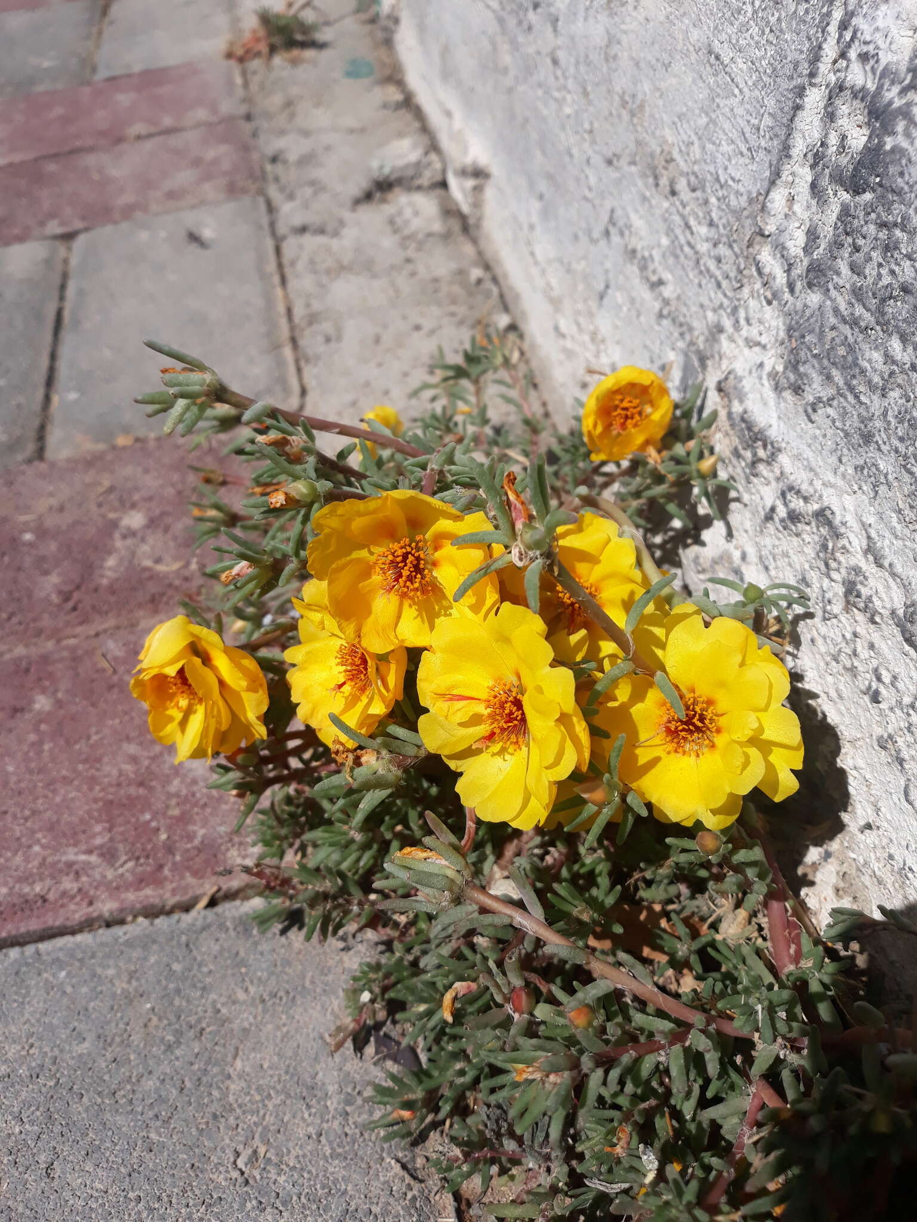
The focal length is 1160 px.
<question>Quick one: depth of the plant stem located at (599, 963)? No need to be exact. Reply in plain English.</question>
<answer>288 millimeters from the camera.</answer>
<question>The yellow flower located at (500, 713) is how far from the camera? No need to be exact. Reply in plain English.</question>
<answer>The depth is 279 millimeters.</answer>
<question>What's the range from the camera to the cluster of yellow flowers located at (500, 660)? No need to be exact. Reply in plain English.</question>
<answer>Somewhere near 278 millimeters.</answer>
